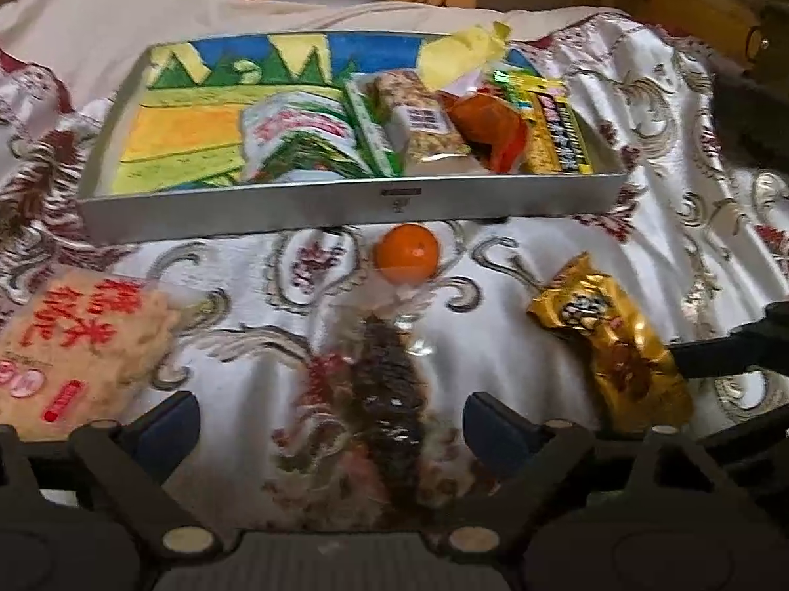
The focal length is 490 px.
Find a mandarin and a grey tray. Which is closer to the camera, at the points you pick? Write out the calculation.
Mandarin: at (407, 251), depth ≈ 24.8 cm
Grey tray: at (348, 208), depth ≈ 27.4 cm
Depths: 24.8 < 27.4
Closer to the camera: mandarin
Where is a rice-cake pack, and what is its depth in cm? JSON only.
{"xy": [65, 351], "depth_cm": 17.6}
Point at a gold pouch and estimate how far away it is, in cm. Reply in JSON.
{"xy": [611, 344], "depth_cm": 20.0}
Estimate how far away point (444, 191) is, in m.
0.27
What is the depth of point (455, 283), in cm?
23.7
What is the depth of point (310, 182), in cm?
26.1
